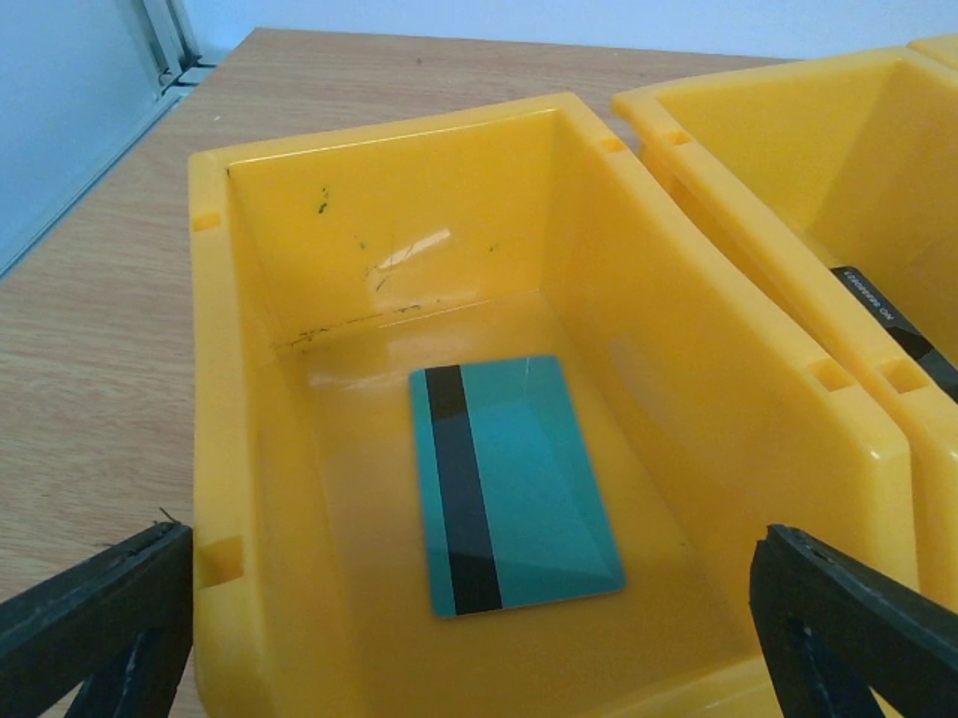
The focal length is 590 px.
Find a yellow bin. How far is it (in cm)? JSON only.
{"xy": [367, 255], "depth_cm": 19.4}
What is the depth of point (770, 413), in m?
0.122
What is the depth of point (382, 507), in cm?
17.5
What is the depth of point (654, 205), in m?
0.148
